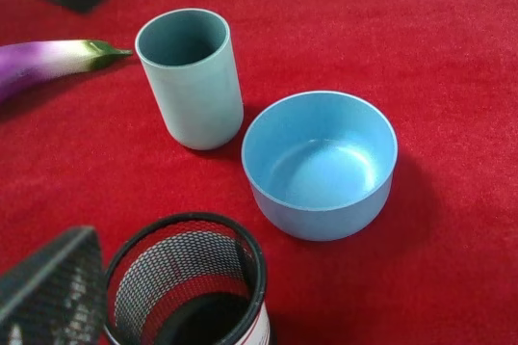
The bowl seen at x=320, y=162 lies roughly 0.33m from the fingertips.
